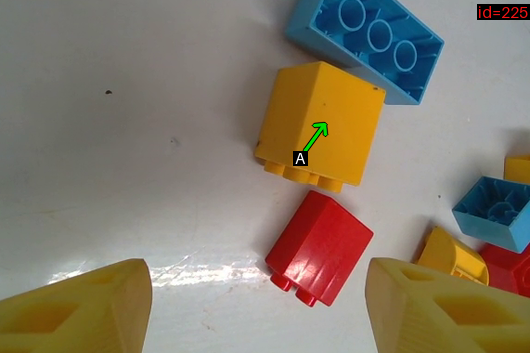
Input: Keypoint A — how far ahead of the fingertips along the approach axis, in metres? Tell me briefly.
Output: Looks like 0.050 meters.
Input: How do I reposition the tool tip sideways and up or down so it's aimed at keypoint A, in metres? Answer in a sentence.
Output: Go 0.024 meters to the right and 0.021 meters up.
